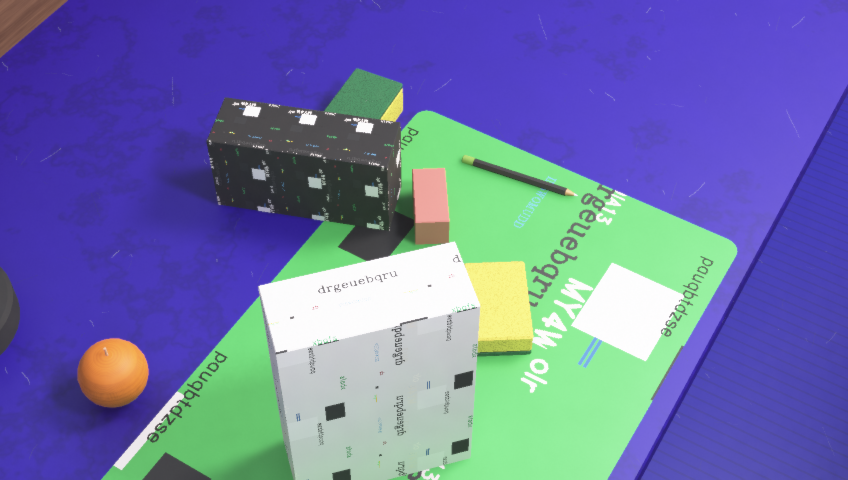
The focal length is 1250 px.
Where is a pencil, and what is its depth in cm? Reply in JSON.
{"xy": [517, 176], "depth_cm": 129.0}
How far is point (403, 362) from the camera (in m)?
0.944
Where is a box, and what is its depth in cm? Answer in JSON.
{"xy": [306, 163], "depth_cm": 119.8}
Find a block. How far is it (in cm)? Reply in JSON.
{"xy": [430, 206], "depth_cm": 122.7}
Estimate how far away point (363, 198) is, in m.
1.221
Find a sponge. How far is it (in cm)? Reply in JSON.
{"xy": [502, 308], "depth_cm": 115.8}
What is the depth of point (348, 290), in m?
0.924
